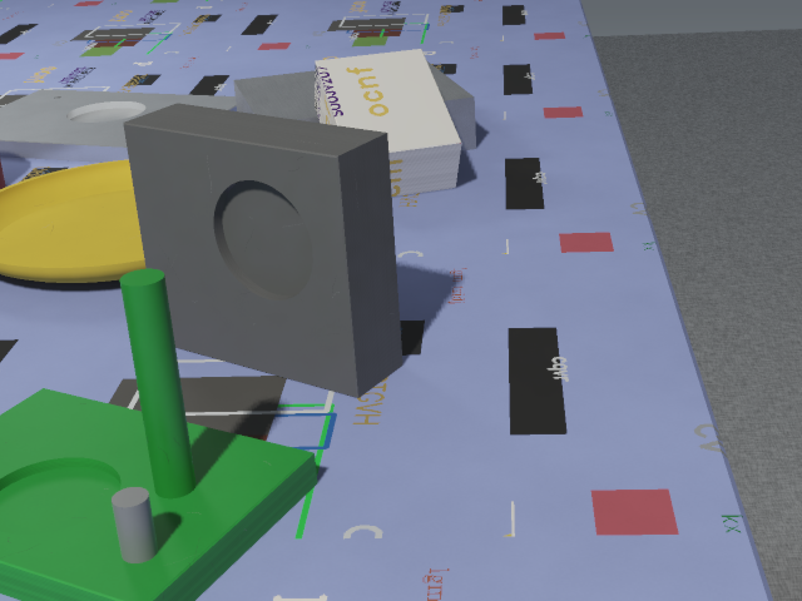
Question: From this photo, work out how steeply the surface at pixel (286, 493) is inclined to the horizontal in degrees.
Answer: 90 deg

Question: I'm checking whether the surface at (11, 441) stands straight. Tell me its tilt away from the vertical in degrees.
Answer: 90 deg

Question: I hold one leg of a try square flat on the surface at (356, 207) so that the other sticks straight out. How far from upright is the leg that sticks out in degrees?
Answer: 90 deg

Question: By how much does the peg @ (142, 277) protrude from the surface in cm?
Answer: 6.8 centimetres

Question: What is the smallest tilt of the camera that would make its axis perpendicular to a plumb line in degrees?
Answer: 24 deg

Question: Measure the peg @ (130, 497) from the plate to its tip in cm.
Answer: 1.8 centimetres

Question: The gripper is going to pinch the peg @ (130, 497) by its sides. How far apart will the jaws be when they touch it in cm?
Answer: 1.0 centimetres

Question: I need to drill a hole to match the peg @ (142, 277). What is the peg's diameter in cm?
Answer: 1.2 centimetres

